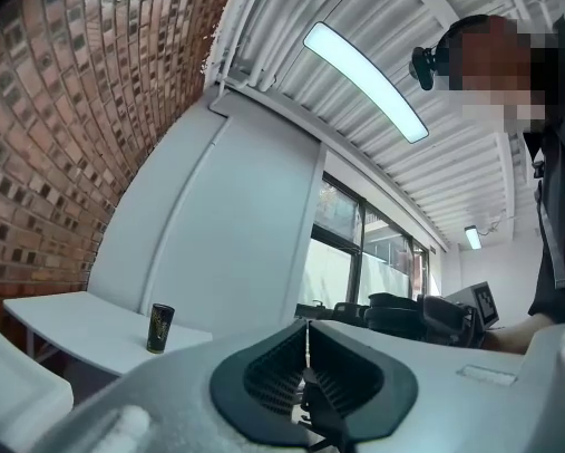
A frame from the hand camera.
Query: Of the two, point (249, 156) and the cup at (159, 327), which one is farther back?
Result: Point (249, 156) lies farther out.
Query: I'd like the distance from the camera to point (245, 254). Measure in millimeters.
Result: Depth: 1149 mm.
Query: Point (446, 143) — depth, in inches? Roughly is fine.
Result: Its depth is about 53 in.
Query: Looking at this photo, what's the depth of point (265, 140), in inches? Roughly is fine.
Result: About 58 in from the camera.
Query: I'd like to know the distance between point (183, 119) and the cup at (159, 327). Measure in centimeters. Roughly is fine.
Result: Close to 145 cm.
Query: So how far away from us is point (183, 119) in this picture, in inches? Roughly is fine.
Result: 47 in, roughly.
